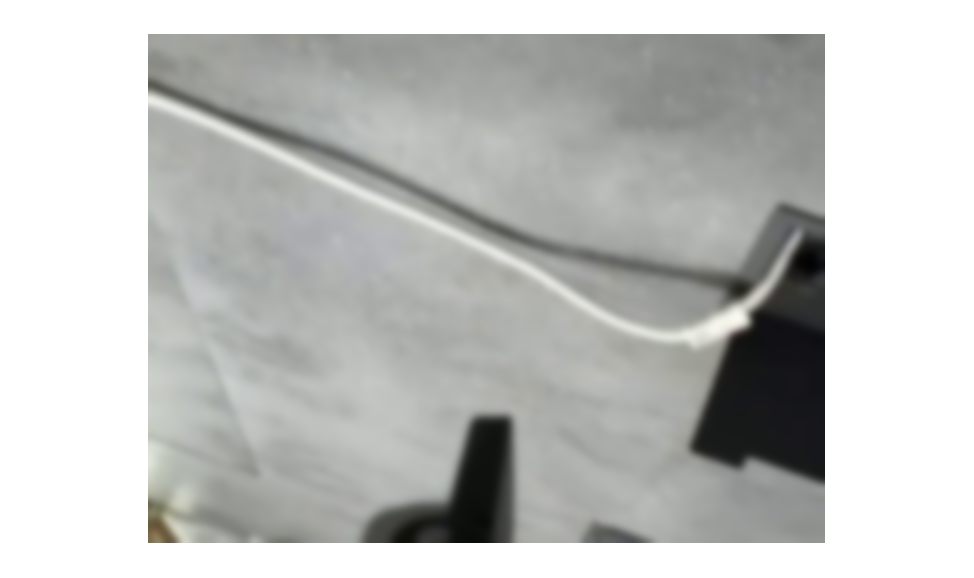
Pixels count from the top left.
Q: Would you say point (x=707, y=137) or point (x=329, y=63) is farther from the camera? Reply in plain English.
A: Point (x=329, y=63).
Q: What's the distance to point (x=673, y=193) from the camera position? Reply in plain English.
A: The camera is 50.7 centimetres from point (x=673, y=193).
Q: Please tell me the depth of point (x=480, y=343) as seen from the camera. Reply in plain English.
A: Approximately 73.4 centimetres.
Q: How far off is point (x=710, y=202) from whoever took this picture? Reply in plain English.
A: Point (x=710, y=202) sits about 50.0 centimetres away.
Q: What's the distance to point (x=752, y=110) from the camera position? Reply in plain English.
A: Around 43.7 centimetres.
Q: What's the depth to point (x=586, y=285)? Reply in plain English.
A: It's about 61.4 centimetres away.
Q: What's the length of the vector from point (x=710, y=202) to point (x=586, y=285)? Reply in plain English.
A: Straight line: 13.6 centimetres.
